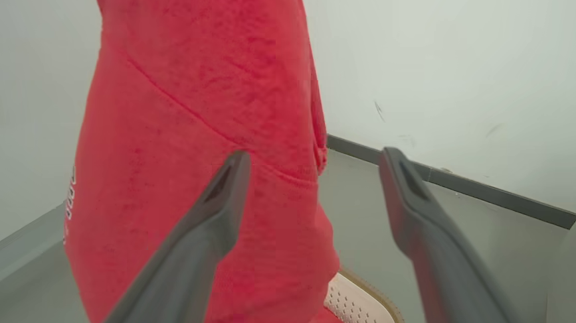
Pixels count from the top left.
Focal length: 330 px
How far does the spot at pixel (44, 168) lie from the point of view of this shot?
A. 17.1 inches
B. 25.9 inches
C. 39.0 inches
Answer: B. 25.9 inches
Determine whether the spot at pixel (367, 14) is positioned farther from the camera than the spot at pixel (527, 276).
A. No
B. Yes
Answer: B. Yes
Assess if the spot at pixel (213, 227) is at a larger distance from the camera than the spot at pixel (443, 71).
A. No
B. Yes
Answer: A. No
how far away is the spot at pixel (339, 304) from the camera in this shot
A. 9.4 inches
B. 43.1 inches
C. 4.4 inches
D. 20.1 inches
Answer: D. 20.1 inches
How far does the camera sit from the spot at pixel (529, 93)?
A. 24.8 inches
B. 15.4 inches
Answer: A. 24.8 inches
